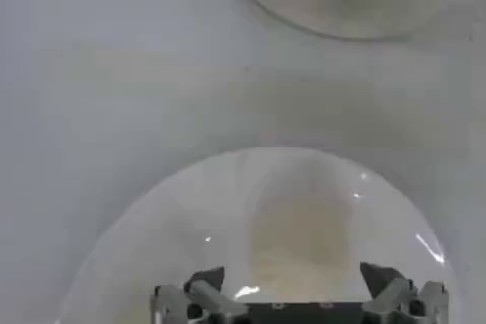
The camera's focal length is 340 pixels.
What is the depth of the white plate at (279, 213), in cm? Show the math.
Real span ≈ 27.5 cm
Opposite edges: (84, 262), (446, 260)
Span in the image = √((446 − 84)² + (262 − 260)²) = 362 px
Distance from the camera = focal length × real span / span in the image = 340 × 27.5 / 362 = 25.8 cm
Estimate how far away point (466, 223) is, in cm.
30.8
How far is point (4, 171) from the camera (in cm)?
22.6
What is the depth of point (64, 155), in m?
0.235
